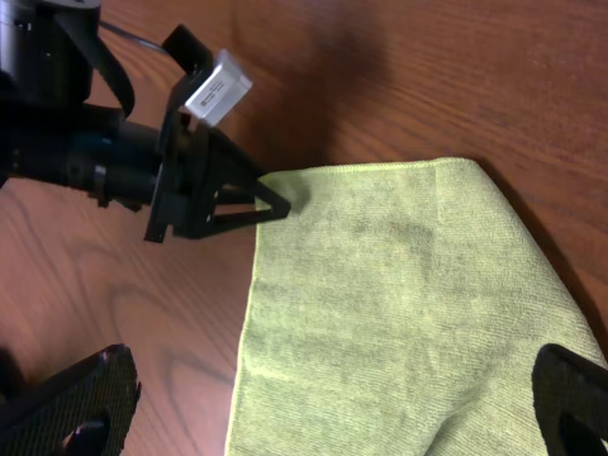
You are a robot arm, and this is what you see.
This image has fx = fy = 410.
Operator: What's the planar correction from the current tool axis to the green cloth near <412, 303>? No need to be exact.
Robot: 6 cm to the right and 10 cm down
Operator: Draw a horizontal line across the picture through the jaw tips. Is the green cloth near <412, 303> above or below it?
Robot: above
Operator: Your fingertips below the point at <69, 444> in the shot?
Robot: no
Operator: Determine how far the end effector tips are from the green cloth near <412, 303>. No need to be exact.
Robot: about 20 cm
